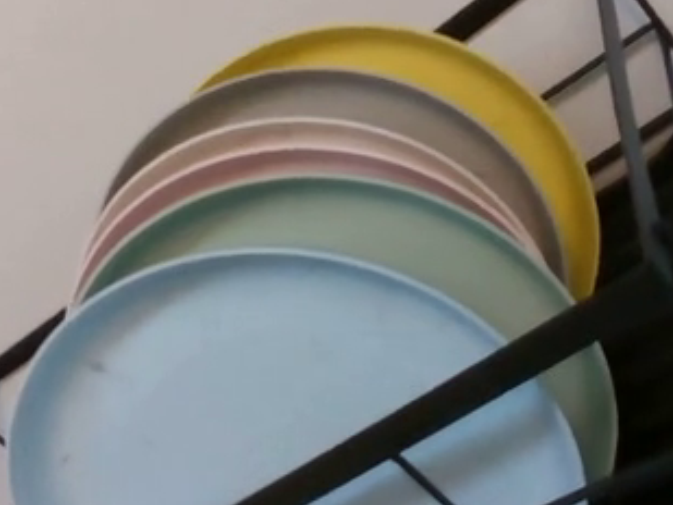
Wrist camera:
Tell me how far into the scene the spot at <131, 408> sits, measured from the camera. 0.389 m
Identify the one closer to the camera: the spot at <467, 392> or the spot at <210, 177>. The spot at <467, 392>
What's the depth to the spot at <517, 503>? 0.371 m
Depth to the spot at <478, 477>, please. 0.370 m
